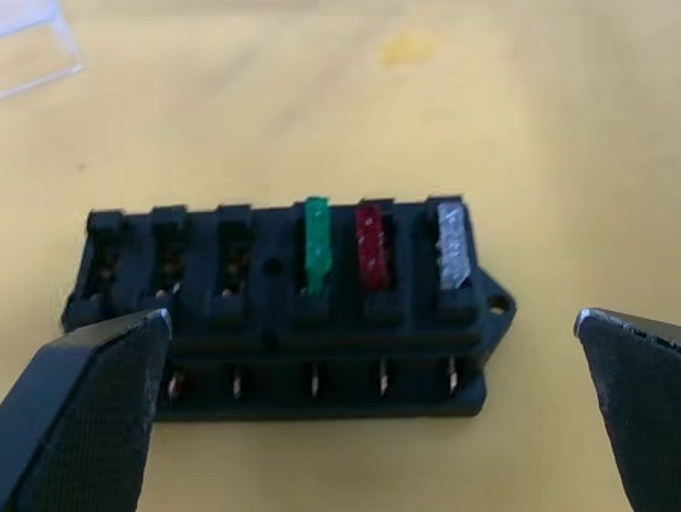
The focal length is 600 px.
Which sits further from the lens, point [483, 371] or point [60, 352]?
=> point [483, 371]
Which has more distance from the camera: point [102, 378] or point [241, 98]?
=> point [241, 98]
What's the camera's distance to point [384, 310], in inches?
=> approx. 4.9 inches
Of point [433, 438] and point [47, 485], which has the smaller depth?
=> point [47, 485]
